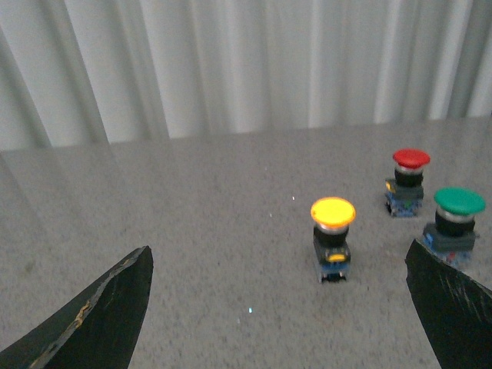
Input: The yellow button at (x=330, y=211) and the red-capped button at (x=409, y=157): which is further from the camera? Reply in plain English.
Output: Between the yellow button at (x=330, y=211) and the red-capped button at (x=409, y=157), the greater distance from the camera belongs to the red-capped button.
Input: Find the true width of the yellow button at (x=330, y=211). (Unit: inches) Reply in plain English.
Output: For the yellow button at (x=330, y=211), the width is 1.5 inches.
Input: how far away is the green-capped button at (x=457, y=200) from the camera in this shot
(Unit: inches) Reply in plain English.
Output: The z-distance from the camera to the green-capped button at (x=457, y=200) is 10.6 inches.
